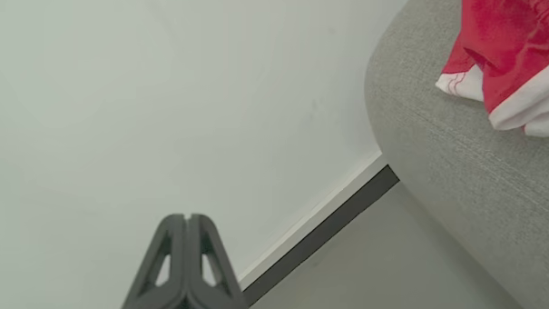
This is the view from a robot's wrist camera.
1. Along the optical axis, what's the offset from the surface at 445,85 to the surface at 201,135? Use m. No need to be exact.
0.37
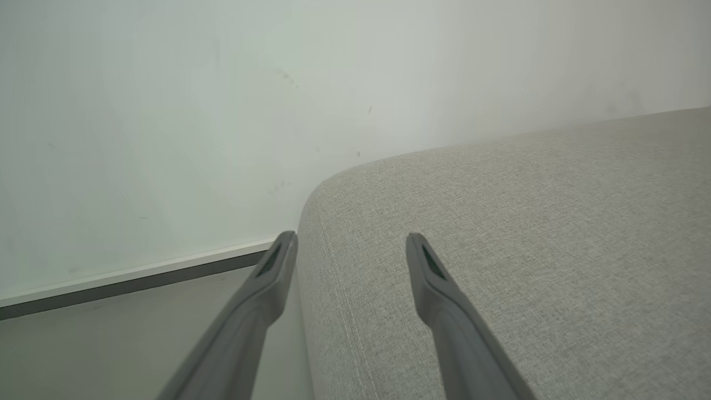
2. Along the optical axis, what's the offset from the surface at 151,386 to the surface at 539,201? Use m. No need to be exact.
-0.21
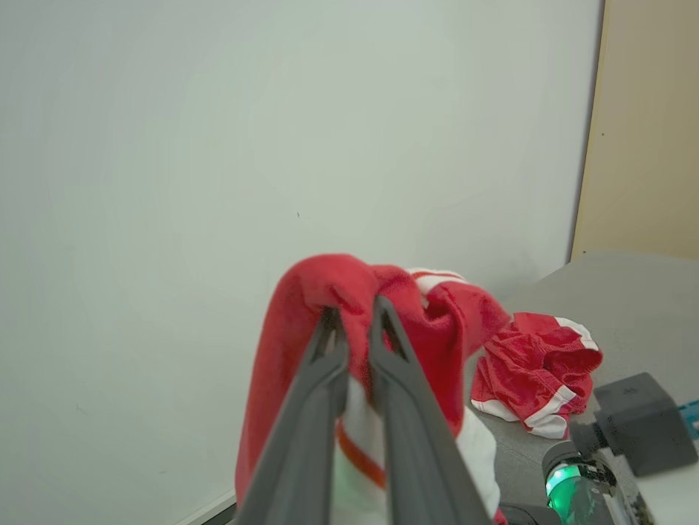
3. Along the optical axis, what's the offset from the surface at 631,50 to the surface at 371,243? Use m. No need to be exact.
-0.34
